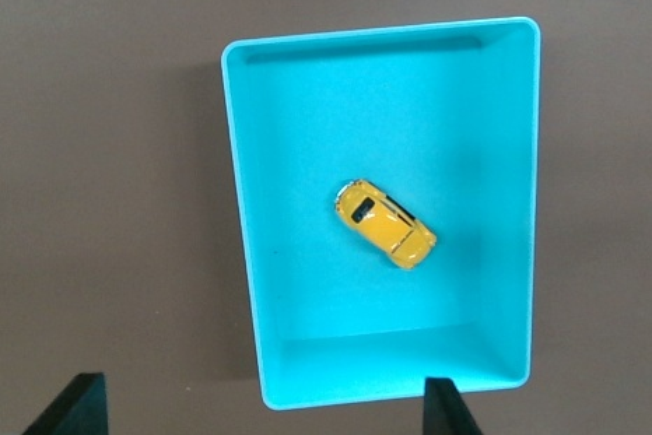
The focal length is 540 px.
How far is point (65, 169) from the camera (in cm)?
52.1
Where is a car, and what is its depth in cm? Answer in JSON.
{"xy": [386, 225], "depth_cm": 50.9}
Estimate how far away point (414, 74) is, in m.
0.507
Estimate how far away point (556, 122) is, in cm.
52.3
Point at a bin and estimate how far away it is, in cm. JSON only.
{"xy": [242, 217], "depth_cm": 43.4}
